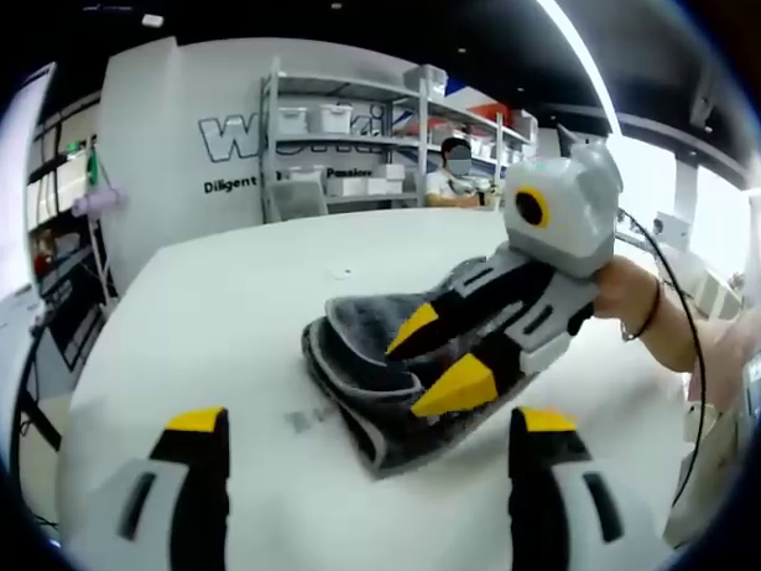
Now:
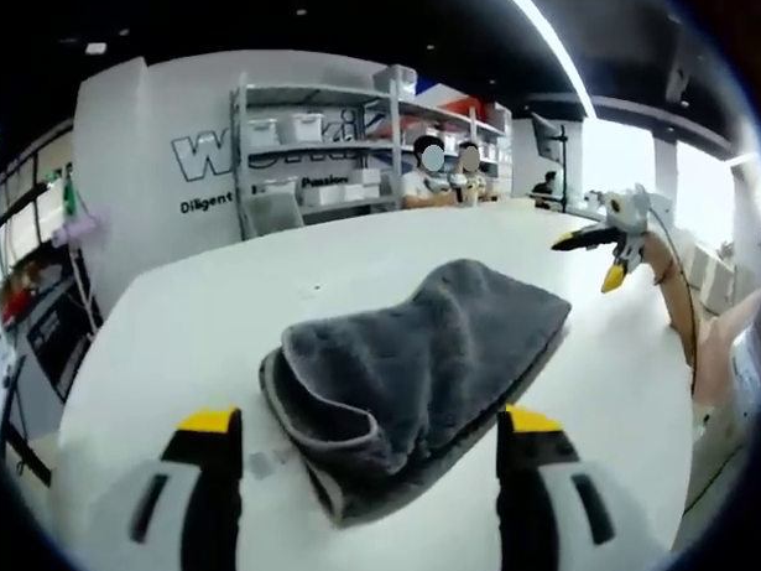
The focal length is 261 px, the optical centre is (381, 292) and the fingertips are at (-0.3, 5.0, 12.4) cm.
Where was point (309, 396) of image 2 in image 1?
[356, 357]
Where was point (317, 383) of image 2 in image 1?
[361, 347]
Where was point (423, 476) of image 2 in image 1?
[450, 434]
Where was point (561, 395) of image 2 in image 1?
[571, 388]
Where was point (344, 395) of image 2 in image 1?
[386, 358]
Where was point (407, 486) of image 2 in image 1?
[437, 442]
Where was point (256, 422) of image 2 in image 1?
[295, 385]
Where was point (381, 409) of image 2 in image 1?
[422, 371]
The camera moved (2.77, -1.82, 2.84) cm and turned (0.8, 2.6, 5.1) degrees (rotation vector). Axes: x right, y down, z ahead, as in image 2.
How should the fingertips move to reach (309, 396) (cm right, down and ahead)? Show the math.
In image 1: (356, 357)
Lens distortion: too large to triangulate
Estimated depth ≈ 17.1 cm
Right of the camera ≈ -5.1 cm
Down from the camera ≈ 7.4 cm
From the fingertips = (right, down, depth) - fingertips = (-5.1, 7.4, 17.1) - (-0.3, 5.0, 12.4) = (-4.8, 2.4, 4.7) cm
If I closed now, would that point be between the fingertips? no
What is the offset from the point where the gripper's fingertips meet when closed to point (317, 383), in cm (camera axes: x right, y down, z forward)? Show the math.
In image 1: (361, 347)
Lens distortion: too large to triangulate
Estimated depth ≈ 19.6 cm
Right of the camera ≈ -5.1 cm
Down from the camera ≈ 7.2 cm
From the fingertips = (right, down, depth) - fingertips = (-5.1, 7.2, 19.6) - (-0.3, 5.0, 12.4) = (-4.8, 2.2, 7.2) cm
If I closed now, would that point be between the fingertips? no
